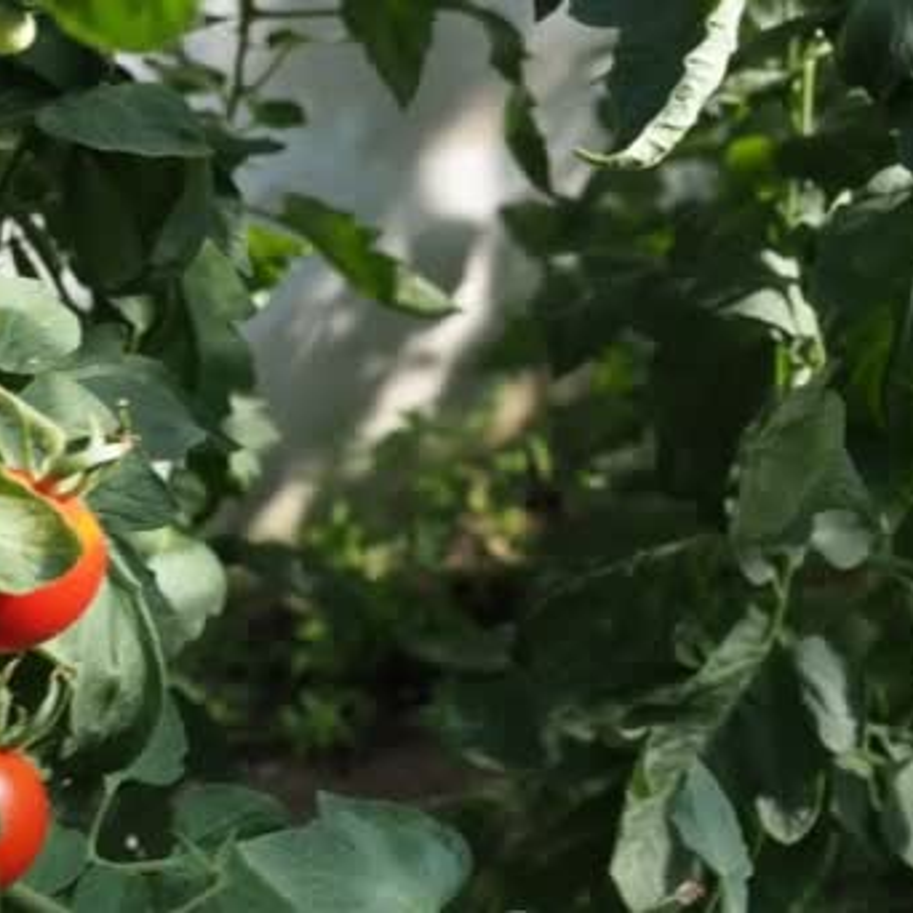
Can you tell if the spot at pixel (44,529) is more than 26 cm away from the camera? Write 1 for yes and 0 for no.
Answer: 1
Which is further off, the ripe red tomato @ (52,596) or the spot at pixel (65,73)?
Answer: spot at pixel (65,73)
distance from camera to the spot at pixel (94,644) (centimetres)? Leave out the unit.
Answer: 75.6
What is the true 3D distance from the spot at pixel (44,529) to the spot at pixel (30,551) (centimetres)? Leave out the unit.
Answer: 0.6
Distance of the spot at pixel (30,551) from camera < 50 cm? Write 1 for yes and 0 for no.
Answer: 0
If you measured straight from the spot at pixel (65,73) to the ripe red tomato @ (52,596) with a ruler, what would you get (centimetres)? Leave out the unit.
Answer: 30.0
